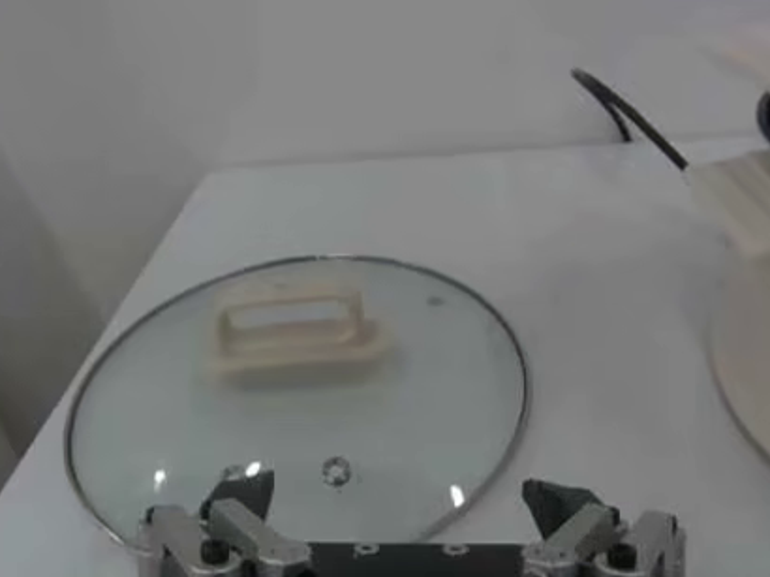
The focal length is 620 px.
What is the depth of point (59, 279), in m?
0.754
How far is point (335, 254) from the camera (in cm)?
50.5
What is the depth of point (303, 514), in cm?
30.4
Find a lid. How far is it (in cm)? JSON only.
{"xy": [329, 371], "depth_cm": 38.3}
